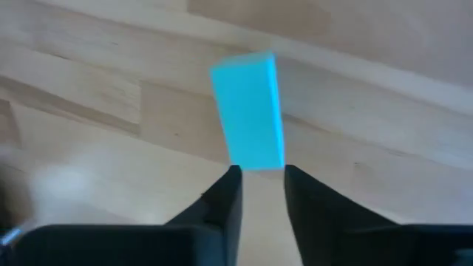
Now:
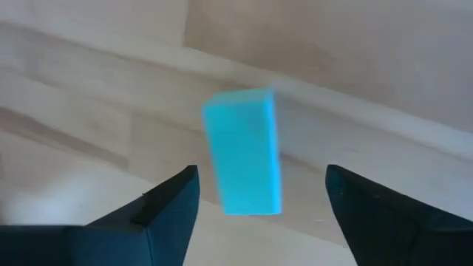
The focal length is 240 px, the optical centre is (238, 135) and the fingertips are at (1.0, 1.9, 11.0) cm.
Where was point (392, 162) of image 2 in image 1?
[384, 116]
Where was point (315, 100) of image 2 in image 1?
[313, 59]
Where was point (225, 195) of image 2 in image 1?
[234, 154]
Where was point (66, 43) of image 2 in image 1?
[67, 12]
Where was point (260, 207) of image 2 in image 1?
[267, 163]
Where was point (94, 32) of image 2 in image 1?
out of view
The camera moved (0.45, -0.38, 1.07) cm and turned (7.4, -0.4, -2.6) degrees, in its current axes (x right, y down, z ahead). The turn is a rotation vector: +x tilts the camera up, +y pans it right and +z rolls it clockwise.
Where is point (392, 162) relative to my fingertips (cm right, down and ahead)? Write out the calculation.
In image 1: (384, 116)
Lens distortion: small
With the camera's turn undone = (384, 116) rotated by (-7.4, 0.4, 2.6) degrees = (386, 154)
Disparity in y = 154 - 162 = -8 px, too small to triangulate
Depth by eye ≈ 13.3 cm
Right of the camera = (x - centre x) * depth / focal length = (392 - 238) * 13.3 / 240 = 8.5 cm
Down from the camera = (y - centre y) * depth / focal length = (162 - 135) * 13.3 / 240 = 1.5 cm
Offset = (right, down, depth) - fingertips = (8.5, 1.5, 13.3) - (1.0, 1.9, 11.0) = (7.5, -0.4, 2.3) cm
Would closing now pinch that exact spot? no
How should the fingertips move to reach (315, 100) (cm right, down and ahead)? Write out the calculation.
In image 1: (313, 59)
Lens distortion: small
With the camera's turn undone = (313, 59) rotated by (-7.4, 0.4, 2.6) degrees = (315, 95)
Disparity in y = 95 - 100 = -5 px, too small to triangulate
Depth by eye ≈ 12.8 cm
Right of the camera = (x - centre x) * depth / focal length = (315 - 238) * 12.8 / 240 = 4.1 cm
Down from the camera = (y - centre y) * depth / focal length = (100 - 135) * 12.8 / 240 = -1.9 cm
Offset = (right, down, depth) - fingertips = (4.1, -1.9, 12.8) - (1.0, 1.9, 11.0) = (3.1, -3.8, 1.8) cm
Would closing now pinch that exact spot? no
